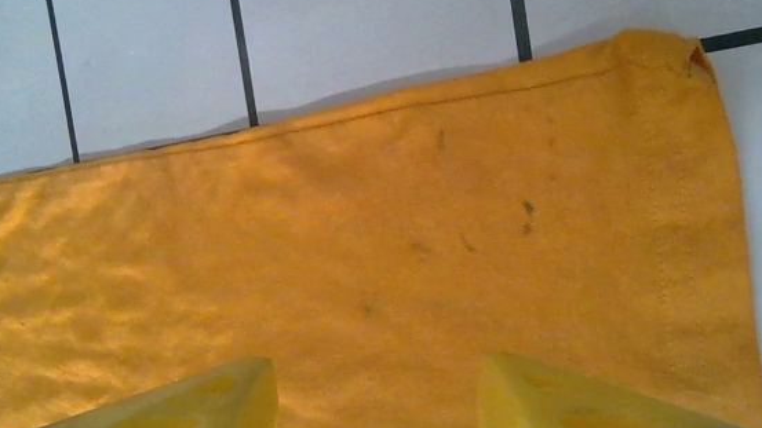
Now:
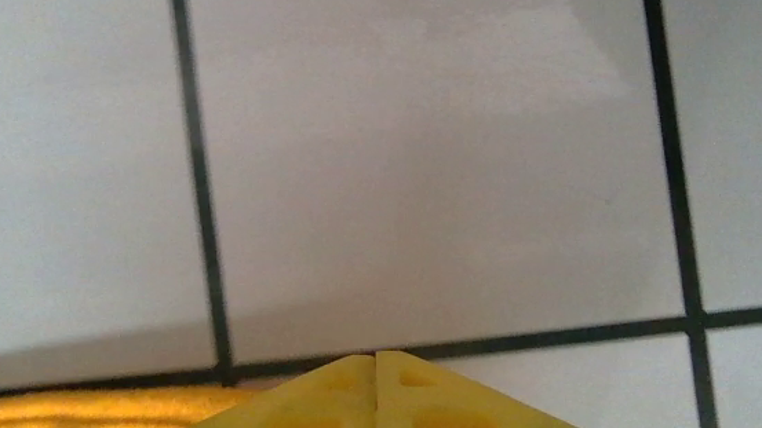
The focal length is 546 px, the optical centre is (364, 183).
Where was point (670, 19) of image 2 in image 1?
out of view
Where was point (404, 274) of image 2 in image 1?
out of view
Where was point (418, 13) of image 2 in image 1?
out of view
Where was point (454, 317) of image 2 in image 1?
[721, 14]
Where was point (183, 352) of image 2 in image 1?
[494, 66]
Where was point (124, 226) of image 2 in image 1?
out of view
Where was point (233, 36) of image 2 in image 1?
out of view
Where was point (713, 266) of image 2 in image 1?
out of view
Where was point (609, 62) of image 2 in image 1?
out of view
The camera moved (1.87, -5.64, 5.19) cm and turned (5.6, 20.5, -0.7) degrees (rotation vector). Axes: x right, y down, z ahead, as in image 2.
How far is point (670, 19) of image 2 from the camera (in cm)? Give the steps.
Same point in image 1: out of view, so can't triangulate
Depth by eye ≈ 11.2 cm
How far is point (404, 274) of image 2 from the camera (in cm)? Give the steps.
Same point in image 1: out of view, so can't triangulate
Depth by eye ≈ 11.6 cm
